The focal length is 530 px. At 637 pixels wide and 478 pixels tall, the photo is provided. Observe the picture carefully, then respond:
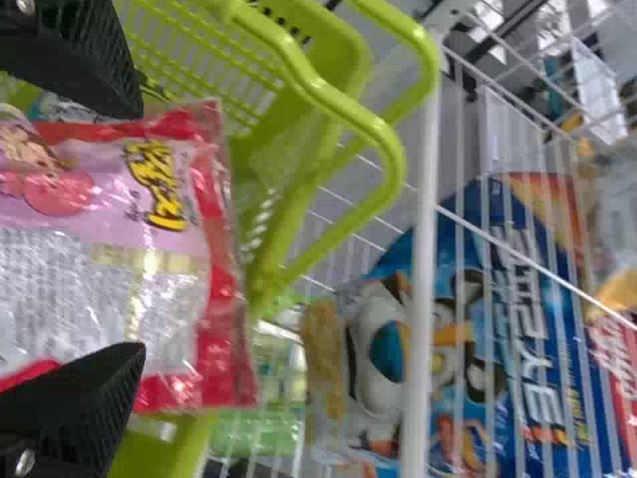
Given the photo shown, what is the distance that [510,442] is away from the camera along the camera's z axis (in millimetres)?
380

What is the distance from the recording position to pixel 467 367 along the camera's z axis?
41.5 cm

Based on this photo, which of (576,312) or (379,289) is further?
(379,289)

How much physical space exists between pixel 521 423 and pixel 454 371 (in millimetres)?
63

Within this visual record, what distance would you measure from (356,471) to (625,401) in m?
0.248

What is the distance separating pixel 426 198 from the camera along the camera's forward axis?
1.044 ft

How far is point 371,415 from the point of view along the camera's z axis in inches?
17.91

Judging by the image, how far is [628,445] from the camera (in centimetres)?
37.5

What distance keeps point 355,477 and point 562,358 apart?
237 millimetres

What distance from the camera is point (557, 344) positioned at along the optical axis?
1.320 ft

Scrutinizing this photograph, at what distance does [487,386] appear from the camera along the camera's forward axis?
1.314 ft

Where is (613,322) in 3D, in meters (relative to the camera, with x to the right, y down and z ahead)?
(0.236, 0.067, 0.410)

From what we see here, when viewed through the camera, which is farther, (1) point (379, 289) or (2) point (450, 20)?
(1) point (379, 289)

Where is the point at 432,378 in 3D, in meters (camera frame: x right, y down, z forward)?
(0.094, 0.114, 0.431)

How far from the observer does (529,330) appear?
1.336 feet

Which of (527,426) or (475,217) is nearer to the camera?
(527,426)

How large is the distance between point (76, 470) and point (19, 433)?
2.2 cm

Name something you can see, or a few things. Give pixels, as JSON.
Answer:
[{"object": "pink bag", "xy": [70, 272]}]
